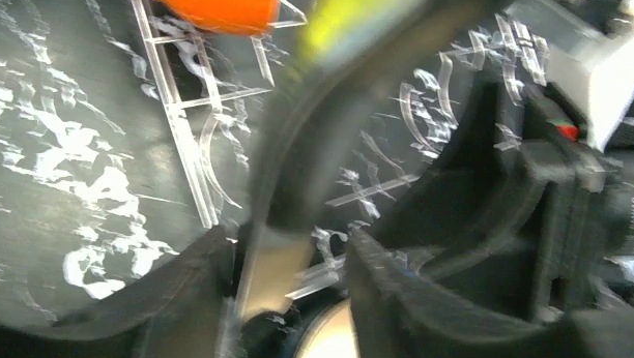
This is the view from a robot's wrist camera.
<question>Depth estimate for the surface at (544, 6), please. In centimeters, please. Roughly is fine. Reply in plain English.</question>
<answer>Close to 16 centimetres.</answer>
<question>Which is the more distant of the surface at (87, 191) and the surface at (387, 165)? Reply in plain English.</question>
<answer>The surface at (387, 165) sits farther back.</answer>
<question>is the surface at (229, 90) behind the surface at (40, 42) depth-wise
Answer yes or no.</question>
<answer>Yes.</answer>
